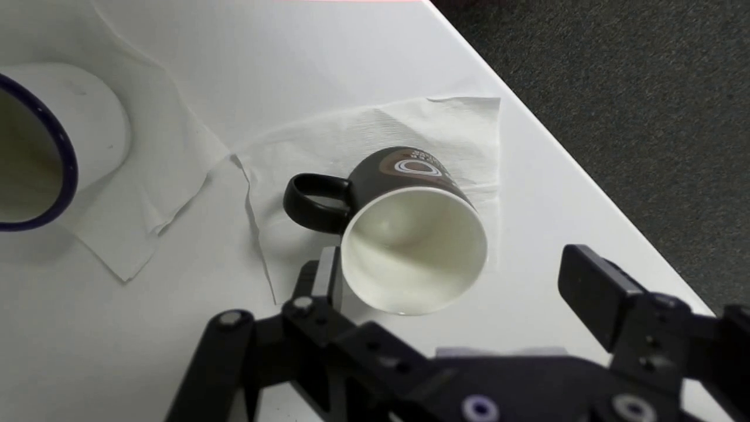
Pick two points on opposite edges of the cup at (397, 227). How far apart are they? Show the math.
Actual size ≈ 11.3 cm
Edge pixels: (351, 173), (457, 298)
Size in the image = sqrt((457 - 351)^2 + (298 - 173)^2) = 164 px
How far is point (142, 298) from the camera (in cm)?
34.8
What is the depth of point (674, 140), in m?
1.273
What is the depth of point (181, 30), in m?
0.264
